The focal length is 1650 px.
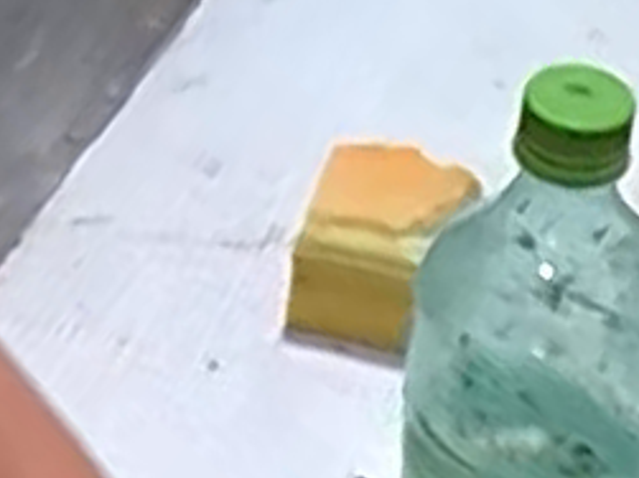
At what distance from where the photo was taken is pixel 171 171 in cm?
73.3

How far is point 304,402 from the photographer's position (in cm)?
62.6

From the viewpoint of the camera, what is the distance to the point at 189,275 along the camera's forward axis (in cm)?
68.6

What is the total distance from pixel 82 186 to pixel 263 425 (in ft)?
0.52

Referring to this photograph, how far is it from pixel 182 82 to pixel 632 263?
1.115 feet

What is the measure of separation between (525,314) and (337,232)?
123mm

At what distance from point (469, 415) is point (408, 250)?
0.521 feet

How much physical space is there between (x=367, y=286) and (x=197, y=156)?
159mm

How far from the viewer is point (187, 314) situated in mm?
665

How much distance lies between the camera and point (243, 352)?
648 millimetres

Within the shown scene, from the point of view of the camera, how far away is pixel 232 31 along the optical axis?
31.77 inches

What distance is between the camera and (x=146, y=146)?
0.75 m

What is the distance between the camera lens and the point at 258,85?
77.2 centimetres

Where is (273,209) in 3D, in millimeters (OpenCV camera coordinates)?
(-19, -12, 709)

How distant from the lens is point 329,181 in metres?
0.64

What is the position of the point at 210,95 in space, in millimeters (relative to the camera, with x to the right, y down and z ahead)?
(-50, -66, 773)

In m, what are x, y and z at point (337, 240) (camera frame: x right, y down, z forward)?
(0.007, 0.000, 0.621)
